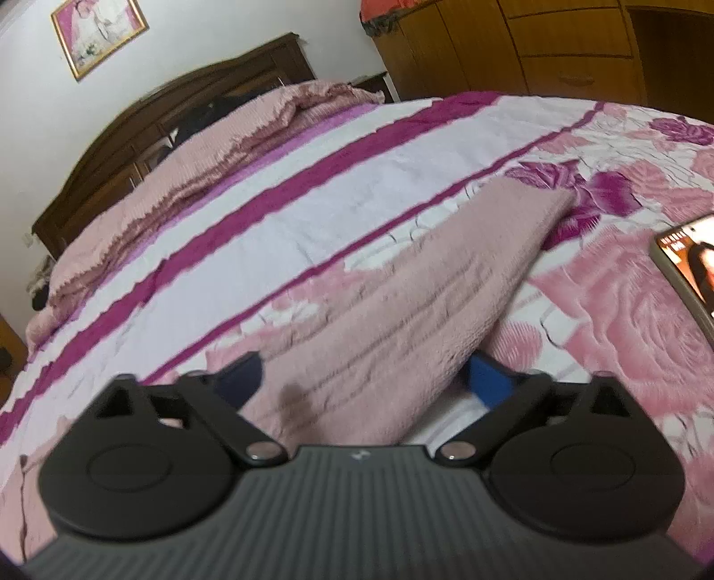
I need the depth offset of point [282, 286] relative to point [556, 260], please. The front-to-back separation from point [556, 260] back to point [282, 286] is 9 centimeters.
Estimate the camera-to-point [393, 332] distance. In this image, the depth of point [393, 332] is roughly 16 centimeters.
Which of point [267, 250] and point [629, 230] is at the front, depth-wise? For point [267, 250] versus point [629, 230], closer to the camera is point [629, 230].
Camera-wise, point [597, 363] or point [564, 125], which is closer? Of point [597, 363] and point [564, 125], the shallower in depth is point [597, 363].
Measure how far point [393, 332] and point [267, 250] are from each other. The distance of point [393, 332] from point [267, 250] is about 20 centimeters.
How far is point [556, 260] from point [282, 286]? distance from point [556, 260] to point [282, 286] is roughly 19 centimeters
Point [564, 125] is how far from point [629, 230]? Going straight from point [629, 230] to point [564, 125] covers 20 centimeters.
